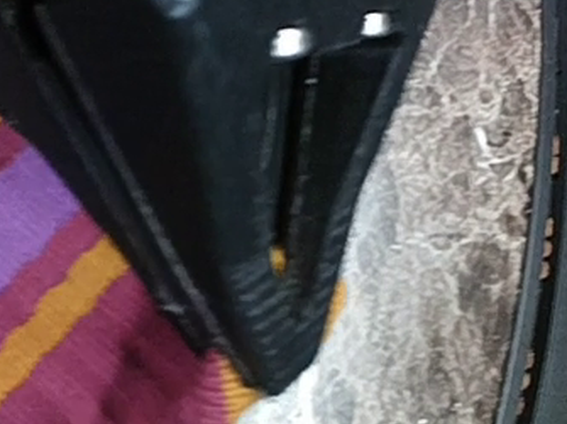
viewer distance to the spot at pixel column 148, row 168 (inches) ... 2.5
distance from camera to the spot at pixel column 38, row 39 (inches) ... 2.4
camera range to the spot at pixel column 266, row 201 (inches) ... 2.9
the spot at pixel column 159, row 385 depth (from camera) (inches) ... 4.4
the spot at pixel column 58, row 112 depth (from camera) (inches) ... 2.6
